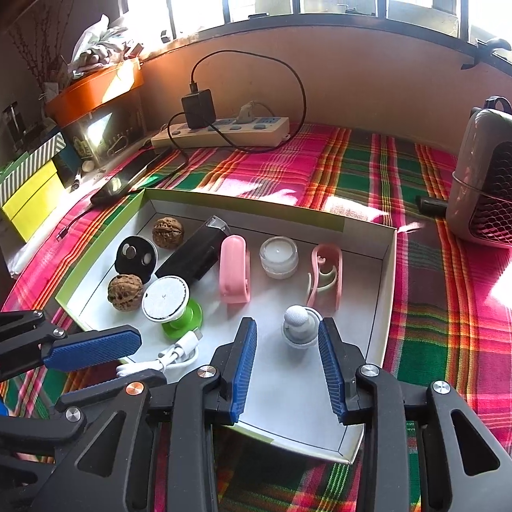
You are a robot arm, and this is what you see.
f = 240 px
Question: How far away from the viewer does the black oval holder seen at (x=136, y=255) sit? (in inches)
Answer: About 7.0 in

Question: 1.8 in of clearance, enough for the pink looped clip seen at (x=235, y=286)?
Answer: Yes

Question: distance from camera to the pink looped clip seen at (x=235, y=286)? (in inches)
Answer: About 6.0 in

